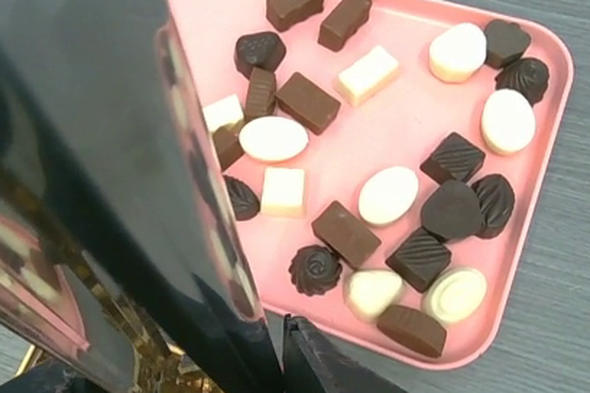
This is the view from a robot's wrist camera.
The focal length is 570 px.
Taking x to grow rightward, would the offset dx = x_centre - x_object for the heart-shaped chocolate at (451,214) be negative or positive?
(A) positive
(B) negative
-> B
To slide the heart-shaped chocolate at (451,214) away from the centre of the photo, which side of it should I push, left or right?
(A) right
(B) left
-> B
